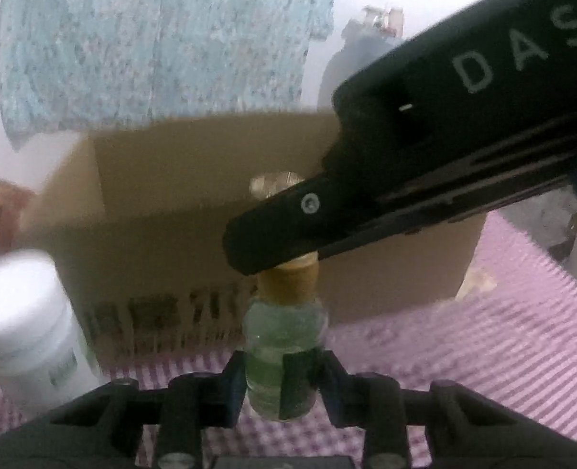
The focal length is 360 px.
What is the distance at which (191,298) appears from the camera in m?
0.205

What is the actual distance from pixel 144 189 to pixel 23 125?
1198 millimetres

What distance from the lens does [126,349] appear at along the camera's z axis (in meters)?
0.206

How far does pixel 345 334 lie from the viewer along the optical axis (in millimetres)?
261

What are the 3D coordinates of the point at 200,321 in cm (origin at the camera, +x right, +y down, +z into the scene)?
(-5.6, 5.4, 21.6)

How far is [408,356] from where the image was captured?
0.807 ft

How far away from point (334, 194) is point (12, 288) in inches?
4.99

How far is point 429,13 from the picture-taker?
1.520 metres

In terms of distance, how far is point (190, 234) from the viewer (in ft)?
0.594

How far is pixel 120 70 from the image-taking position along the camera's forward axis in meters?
1.184

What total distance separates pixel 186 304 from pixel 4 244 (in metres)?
0.904

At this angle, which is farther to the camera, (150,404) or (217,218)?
(217,218)

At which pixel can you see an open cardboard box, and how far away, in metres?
(164, 216), 0.169 metres

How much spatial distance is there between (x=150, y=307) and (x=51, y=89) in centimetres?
137.9

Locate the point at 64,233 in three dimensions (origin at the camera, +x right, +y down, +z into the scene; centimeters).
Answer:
(-11.1, -0.3, 15.2)

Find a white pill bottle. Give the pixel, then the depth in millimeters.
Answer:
(21, 326), 98 millimeters

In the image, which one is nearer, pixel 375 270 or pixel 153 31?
pixel 375 270

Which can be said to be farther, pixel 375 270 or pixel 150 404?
pixel 375 270

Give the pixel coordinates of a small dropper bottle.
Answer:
(281, 369)

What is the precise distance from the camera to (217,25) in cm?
126.2
